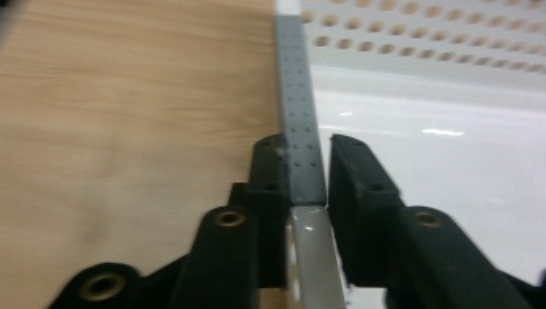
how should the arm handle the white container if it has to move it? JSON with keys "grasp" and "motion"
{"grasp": "pinch the thin rim with one finger on each side", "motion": "move slowly and watch for tilting, since it is held from one edge"}

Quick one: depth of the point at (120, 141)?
186 millimeters

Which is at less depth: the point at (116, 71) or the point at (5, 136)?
The point at (5, 136)

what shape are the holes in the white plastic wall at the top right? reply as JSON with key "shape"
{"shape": "round"}

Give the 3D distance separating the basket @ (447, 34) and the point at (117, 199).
214 millimeters

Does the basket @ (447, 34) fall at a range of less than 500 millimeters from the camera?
Yes

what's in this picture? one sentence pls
A black two-finger gripper is closed around the rim of a white container with a perforated wall, next to a light wood-grain surface.

